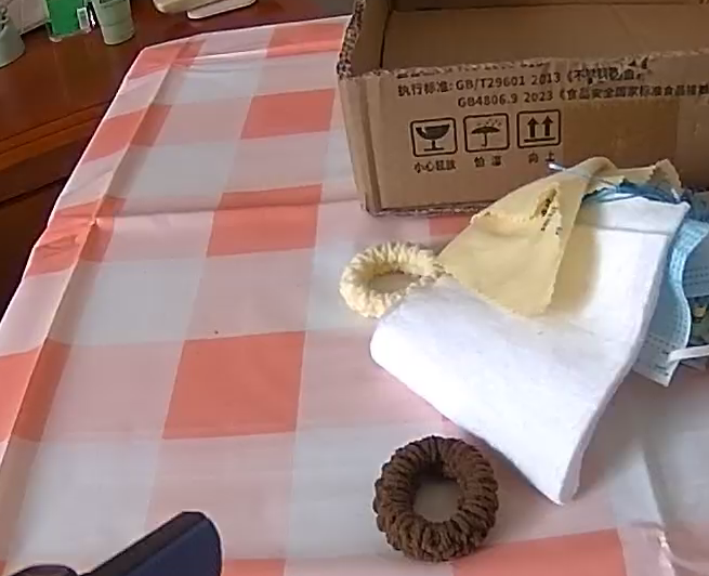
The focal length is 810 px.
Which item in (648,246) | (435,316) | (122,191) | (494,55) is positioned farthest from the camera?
(494,55)

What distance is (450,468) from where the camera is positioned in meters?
0.26

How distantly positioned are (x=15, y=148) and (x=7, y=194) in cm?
4.4

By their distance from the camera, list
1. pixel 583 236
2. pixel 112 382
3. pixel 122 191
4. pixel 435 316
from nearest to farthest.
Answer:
1. pixel 583 236
2. pixel 435 316
3. pixel 112 382
4. pixel 122 191

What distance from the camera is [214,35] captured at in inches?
23.74

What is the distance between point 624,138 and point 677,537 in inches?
7.47

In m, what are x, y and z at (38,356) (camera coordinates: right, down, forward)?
(-0.143, 0.029, 0.342)

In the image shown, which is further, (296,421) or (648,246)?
(296,421)

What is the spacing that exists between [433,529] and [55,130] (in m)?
0.54

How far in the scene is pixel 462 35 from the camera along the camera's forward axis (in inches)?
20.17

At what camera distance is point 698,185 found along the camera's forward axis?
1.189 feet

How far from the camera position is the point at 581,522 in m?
0.25

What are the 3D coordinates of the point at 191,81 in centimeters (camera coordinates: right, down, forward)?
(-11.5, -14.1, 53.9)

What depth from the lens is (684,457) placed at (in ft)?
0.85

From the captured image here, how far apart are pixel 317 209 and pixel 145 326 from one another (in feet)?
0.34

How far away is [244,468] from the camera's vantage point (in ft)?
0.94

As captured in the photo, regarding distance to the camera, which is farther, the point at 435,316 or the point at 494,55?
the point at 494,55

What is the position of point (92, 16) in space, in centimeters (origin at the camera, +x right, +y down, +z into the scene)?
(-28.9, -29.0, 80.6)

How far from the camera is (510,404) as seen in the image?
0.855 feet

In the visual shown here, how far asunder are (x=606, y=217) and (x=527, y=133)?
0.10m

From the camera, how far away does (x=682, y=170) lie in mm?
358

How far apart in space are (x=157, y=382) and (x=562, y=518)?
0.562 feet

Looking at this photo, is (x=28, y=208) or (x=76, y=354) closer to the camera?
(x=76, y=354)
